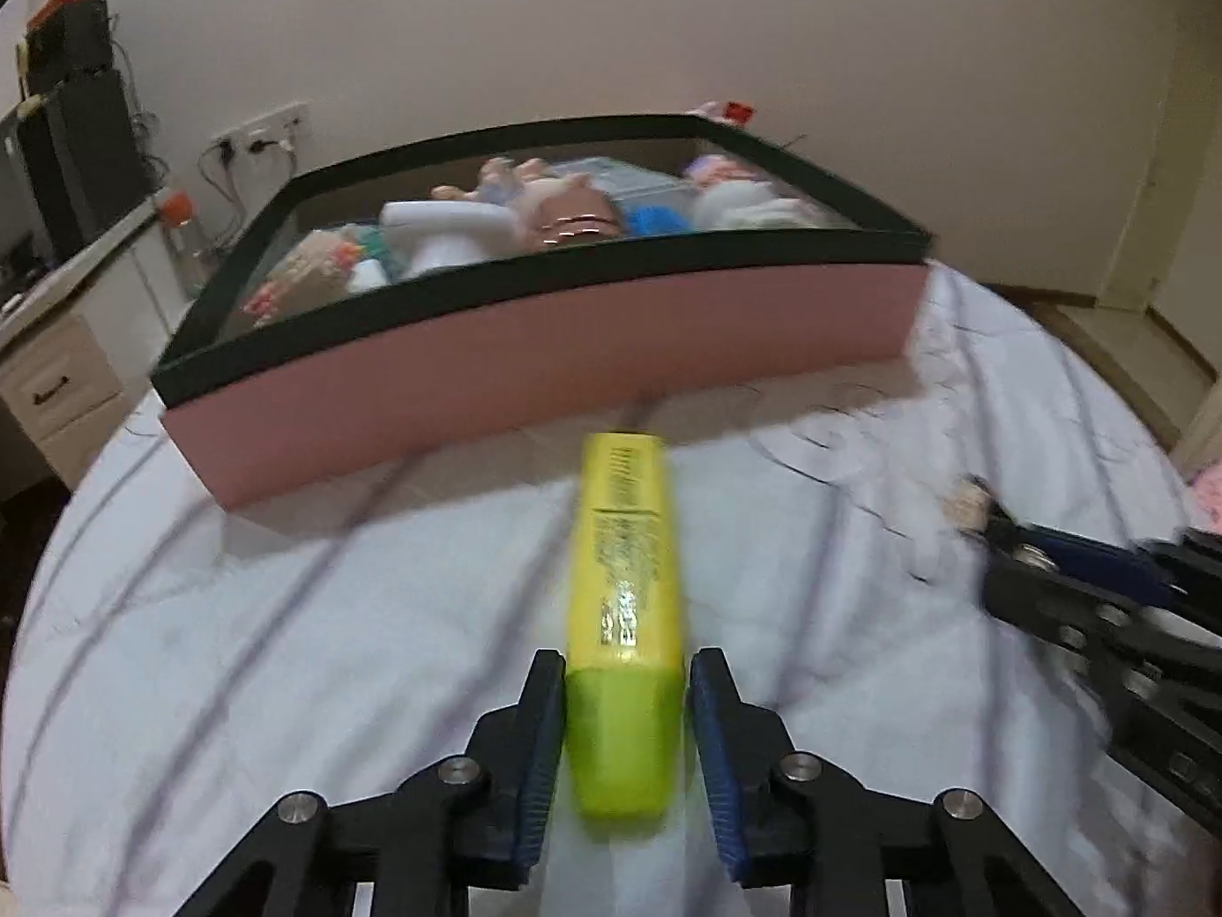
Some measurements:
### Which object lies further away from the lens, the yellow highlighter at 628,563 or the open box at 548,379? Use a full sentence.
Comparing the yellow highlighter at 628,563 with the open box at 548,379, the object at greater depth is the open box.

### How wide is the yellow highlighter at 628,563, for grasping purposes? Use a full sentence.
Width-wise, the yellow highlighter at 628,563 comes in at 1.0 in.

